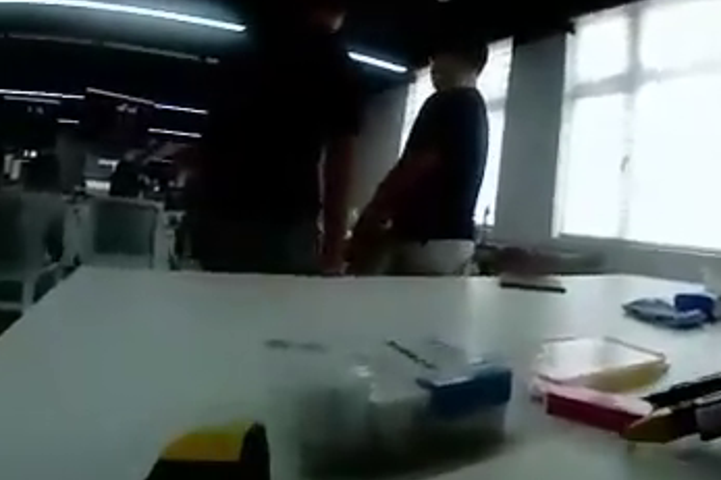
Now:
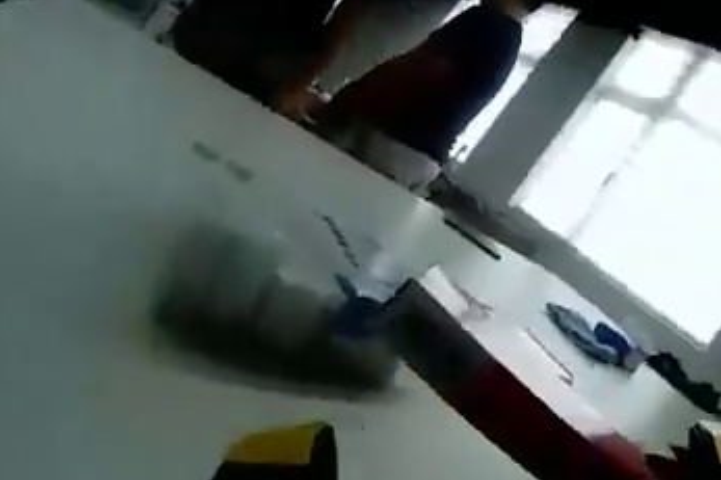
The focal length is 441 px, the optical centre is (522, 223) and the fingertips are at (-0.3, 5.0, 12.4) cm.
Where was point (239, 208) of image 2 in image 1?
[325, 370]
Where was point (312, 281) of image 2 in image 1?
[399, 393]
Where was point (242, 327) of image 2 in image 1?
[366, 451]
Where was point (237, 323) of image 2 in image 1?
[362, 450]
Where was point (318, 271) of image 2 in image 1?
[401, 383]
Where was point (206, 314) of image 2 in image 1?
[338, 456]
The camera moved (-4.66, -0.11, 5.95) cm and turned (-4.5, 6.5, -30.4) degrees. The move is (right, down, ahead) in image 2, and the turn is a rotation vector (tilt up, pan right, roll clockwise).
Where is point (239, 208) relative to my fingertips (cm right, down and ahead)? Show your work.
Match in image 1: (325, 370)
Lens distortion: too large to triangulate
Depth ~ 21.8 cm
Right of the camera ~ -16.4 cm
Down from the camera ~ -0.9 cm
From the fingertips = (right, down, depth) - fingertips = (-16.4, -0.9, 21.8) - (-0.3, 5.0, 12.4) = (-16.1, -5.9, 9.4) cm
If I closed now, would that point be between the fingertips? no
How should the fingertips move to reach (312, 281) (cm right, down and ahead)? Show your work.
Match in image 1: (399, 393)
Lens distortion: too large to triangulate
Depth ~ 22.9 cm
Right of the camera ~ -11.9 cm
Down from the camera ~ 3.3 cm
From the fingertips = (right, down, depth) - fingertips = (-11.9, 3.3, 22.9) - (-0.3, 5.0, 12.4) = (-11.6, -1.7, 10.5) cm
If I closed now, would that point be between the fingertips? no
